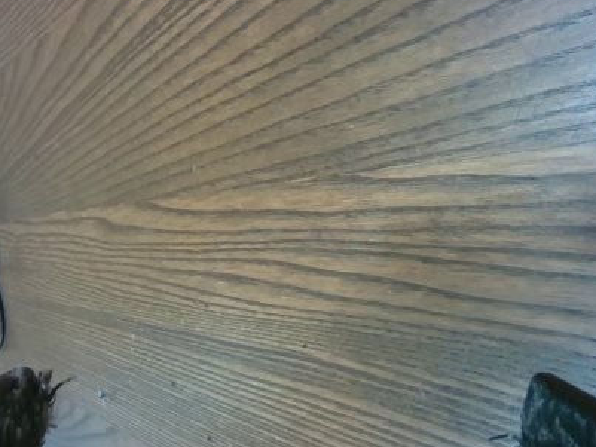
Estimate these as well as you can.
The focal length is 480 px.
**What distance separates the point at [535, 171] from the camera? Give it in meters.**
0.128

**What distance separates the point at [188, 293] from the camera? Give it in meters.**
0.254

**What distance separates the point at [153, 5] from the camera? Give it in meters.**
0.229

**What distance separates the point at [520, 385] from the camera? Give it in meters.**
0.142

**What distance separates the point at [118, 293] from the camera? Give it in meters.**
0.311

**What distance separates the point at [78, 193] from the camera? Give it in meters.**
0.326

